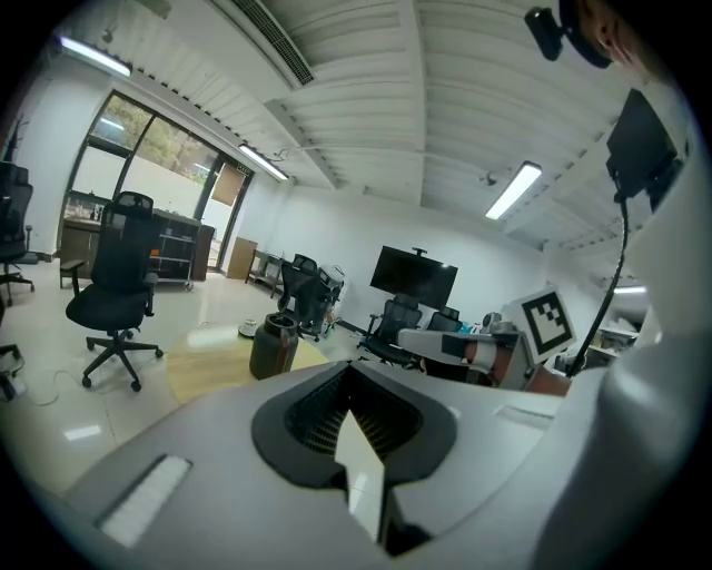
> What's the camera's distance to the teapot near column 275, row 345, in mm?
417 mm.
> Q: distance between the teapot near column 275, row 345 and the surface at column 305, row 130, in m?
3.034 m.
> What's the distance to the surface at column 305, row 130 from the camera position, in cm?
200.9 cm.
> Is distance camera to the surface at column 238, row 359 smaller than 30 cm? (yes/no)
No.
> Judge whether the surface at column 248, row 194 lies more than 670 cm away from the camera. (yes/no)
No.
